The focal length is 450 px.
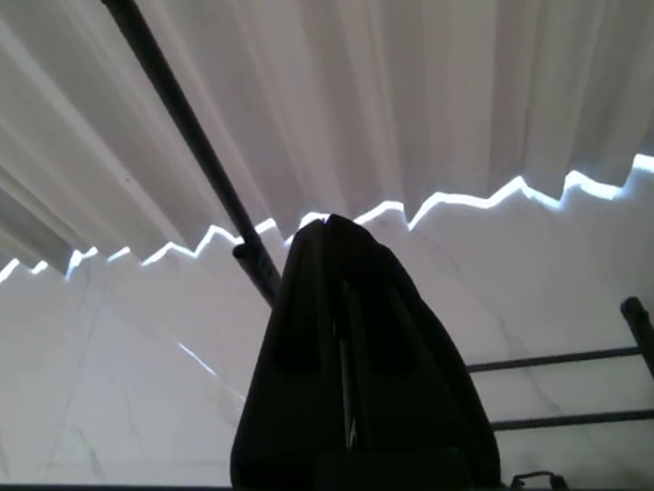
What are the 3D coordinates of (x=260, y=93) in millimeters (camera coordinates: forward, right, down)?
(1070, -161, -368)

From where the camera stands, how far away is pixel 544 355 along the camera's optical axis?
113.0cm

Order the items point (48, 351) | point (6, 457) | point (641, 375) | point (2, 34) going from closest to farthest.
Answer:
point (2, 34), point (641, 375), point (6, 457), point (48, 351)

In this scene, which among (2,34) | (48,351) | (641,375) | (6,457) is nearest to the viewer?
(2,34)

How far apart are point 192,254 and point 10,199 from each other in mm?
616

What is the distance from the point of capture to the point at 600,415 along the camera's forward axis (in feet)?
3.40

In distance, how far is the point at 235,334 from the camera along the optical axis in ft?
4.32

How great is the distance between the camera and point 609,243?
1.26 metres

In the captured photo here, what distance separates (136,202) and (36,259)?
55.1cm

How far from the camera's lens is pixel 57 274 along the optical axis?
1593mm

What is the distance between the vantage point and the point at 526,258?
128.1cm

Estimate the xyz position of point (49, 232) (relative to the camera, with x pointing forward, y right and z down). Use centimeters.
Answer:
(151.9, -99.8, -4.7)

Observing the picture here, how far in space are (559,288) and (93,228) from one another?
144.5 cm

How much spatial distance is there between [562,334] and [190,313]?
104.5 cm

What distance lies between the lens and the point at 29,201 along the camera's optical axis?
4.507 ft

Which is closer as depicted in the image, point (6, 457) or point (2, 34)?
point (2, 34)

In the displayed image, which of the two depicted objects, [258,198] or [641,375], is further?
[258,198]

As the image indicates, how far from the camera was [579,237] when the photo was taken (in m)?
1.28

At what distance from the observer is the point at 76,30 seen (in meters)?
0.90

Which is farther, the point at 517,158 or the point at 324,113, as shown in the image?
the point at 517,158

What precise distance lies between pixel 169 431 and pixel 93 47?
98.6cm

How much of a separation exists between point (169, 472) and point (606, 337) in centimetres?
114.5

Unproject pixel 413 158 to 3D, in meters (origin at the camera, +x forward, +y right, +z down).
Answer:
(1.257, 0.236, -0.239)
